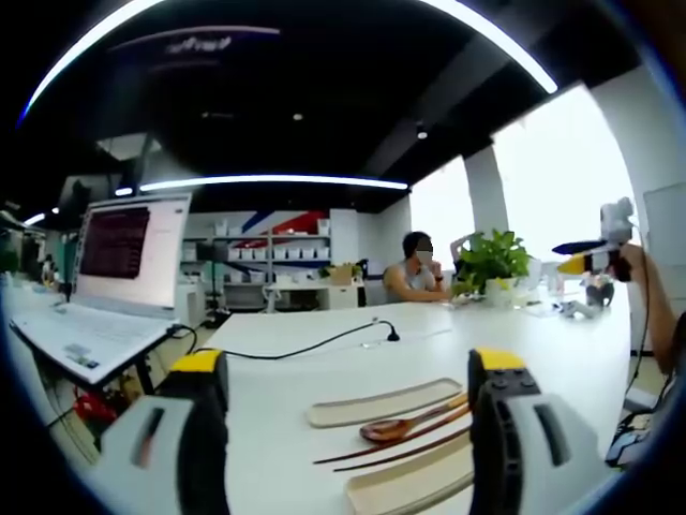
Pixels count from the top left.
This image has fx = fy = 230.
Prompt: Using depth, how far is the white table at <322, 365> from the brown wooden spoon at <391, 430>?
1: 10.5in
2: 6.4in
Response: 1

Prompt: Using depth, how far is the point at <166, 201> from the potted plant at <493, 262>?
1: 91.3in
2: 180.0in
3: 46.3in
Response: 3

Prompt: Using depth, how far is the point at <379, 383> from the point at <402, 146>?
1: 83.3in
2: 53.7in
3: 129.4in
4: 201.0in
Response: 3

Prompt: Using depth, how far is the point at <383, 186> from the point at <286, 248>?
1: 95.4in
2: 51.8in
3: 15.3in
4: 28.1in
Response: 1

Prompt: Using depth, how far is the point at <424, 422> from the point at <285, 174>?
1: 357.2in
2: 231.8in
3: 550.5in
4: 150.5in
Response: 4

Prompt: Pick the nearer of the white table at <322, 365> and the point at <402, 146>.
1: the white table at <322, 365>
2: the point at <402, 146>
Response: 1

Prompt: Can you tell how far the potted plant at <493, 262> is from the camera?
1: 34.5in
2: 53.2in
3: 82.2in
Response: 1

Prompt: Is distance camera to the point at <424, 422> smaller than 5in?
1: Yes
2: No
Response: 2

